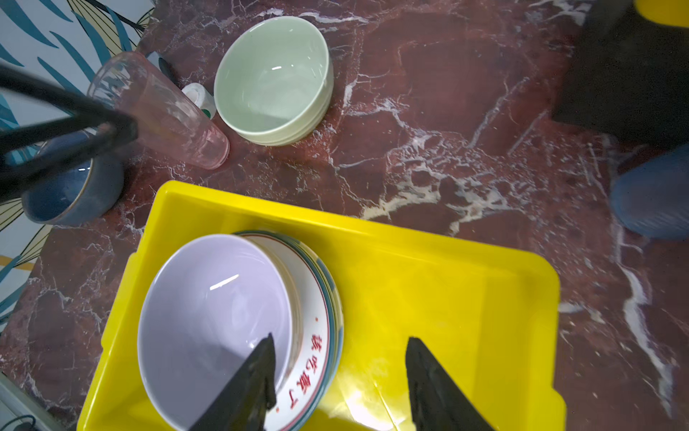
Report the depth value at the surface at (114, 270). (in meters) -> 0.381m
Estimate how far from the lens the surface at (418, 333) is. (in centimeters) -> 25.8cm
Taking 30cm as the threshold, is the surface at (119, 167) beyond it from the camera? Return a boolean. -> True
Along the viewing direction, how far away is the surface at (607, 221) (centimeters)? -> 24.3cm
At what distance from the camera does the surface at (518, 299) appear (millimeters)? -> 188mm
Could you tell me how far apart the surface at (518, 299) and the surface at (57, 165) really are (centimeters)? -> 31.6cm
